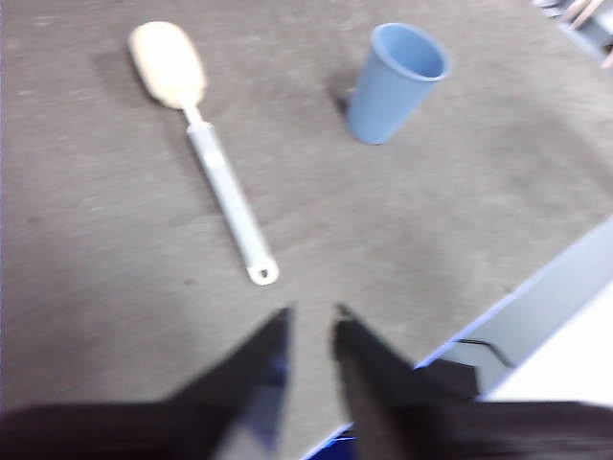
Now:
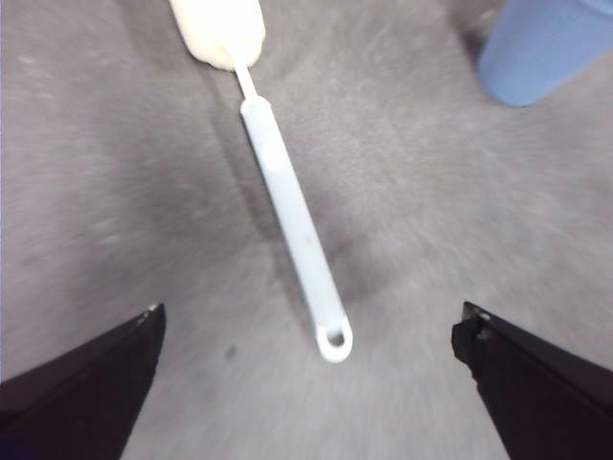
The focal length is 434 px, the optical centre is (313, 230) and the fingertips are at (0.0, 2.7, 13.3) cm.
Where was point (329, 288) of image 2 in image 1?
[258, 240]
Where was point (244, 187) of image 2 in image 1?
[191, 181]
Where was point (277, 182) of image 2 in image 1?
[217, 174]
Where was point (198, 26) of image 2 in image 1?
[157, 77]
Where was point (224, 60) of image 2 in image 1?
[174, 101]
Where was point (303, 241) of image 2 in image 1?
[238, 209]
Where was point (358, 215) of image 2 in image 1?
[272, 202]
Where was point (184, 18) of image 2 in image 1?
[148, 70]
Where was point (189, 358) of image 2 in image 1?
[159, 285]
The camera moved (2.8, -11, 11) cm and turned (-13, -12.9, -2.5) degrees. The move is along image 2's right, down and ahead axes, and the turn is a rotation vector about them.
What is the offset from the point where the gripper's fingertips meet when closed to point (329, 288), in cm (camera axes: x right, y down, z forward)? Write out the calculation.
In image 1: (258, 240)
Lens distortion: small
Without the rotation = (258, 240) rotated by (13, 12.9, 2.5) degrees = (358, 140)
Disparity in y = 140 − 288 = -148 px
Pixels from centre = 140 − 230 = -90 px
Depth = (focal length × move down − pixels from centre × move ahead) / disparity = (434 × (-11) − (-90) × 11) / (-148) = (-4774 − (-990)) / (-148) = -3784 / (-148) = 25.6 cm
Right of the camera = (x − centre x) × depth / focal length = (329 − 313) × 25.6 / 434 = 0.9 cm
Down from the camera = (y − centre y) × depth / focal length = (288 − 230) × 25.6 / 434 = 3.4 cm
Offset = (right, down, depth) − fingertips = (0.9, 3.4, 25.6) − (0.0, 2.7, 13.3) = (0.9, 0.7, 12.3) cm
Between the fingers? no
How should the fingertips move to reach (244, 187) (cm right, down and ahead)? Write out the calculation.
In image 1: (191, 181)
Lens distortion: small
Without the rotation = (191, 181) rotated by (13, 12.9, 2.5) degrees = (293, 77)
Disparity in y = 77 − 187 = -110 px
Pixels from centre = 77 − 230 = -153 px
Depth = (focal length × move down − pixels from centre × move ahead) / disparity = (434 × (-11) − (-153) × 11) / (-110) = (-4774 − (-1683)) / (-110) = -3091 / (-110) = 28.1 cm
Right of the camera = (x − centre x) × depth / focal length = (244 − 313) × 28.1 / 434 = -4.5 cm
Down from the camera = (y − centre y) × depth / focal length = (187 − 230) × 28.1 / 434 = -2.8 cm
Offset = (right, down, depth) − fingertips = (-4.5, -2.8, 28.1) − (0.0, 2.7, 13.3) = (-4.5, -5.5, 14.8) cm
Between the fingers? no
